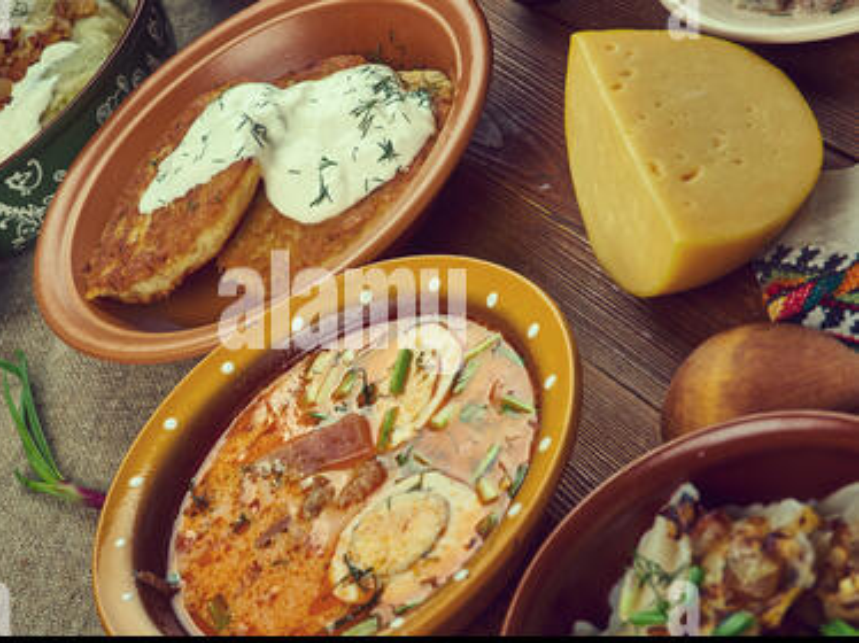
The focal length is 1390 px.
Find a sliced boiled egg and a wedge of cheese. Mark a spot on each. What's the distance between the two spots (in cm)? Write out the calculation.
Sliced boiled egg: pixel (407, 540), depth ≈ 46.5 cm
Wedge of cheese: pixel (683, 155), depth ≈ 47.4 cm
Offset in the image plane ≈ 16.1 cm
Depth offset = 47.4 - 46.5 = 0.9 cm
Distance = sqrt(offset in the image plane^2 + depth offset^2) = sqrt(16.1^2 + 0.9^2) = 16.1 cm
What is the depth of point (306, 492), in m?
0.50
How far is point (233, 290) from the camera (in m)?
0.58
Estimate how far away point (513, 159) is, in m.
0.57
